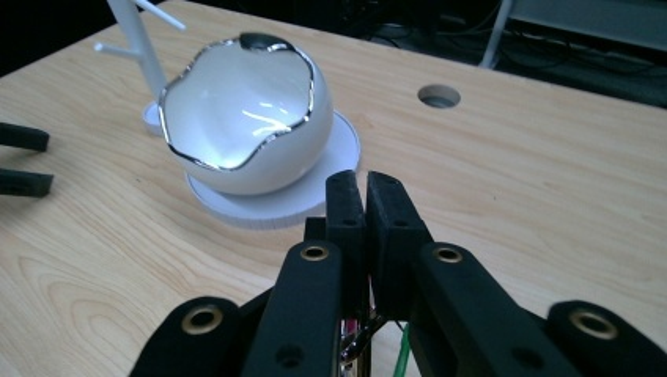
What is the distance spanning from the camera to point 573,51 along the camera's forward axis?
5.615 ft

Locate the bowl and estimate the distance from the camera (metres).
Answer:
(244, 118), 0.313 metres

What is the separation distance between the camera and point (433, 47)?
5.799ft

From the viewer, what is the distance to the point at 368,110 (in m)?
0.39

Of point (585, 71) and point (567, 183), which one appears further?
point (585, 71)

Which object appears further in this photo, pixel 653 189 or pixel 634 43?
pixel 634 43

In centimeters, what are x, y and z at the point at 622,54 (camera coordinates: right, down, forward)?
(139.0, -64.5, 163.2)

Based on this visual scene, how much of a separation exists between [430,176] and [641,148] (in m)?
0.21

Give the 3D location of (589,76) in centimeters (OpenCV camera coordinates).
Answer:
(118.9, -52.1, 157.4)

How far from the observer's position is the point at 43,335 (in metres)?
0.24

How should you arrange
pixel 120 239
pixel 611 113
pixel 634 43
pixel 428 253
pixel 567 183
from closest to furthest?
pixel 428 253 → pixel 120 239 → pixel 567 183 → pixel 611 113 → pixel 634 43

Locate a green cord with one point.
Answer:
(403, 349)

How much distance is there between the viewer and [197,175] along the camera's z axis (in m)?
0.25

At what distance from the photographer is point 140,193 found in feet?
1.05

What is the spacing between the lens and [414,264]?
75mm

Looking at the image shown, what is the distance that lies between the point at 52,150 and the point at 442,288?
0.45 metres

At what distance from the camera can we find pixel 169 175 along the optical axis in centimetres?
33.5

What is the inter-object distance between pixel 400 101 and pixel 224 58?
0.664 feet

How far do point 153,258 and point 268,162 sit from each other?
0.426ft
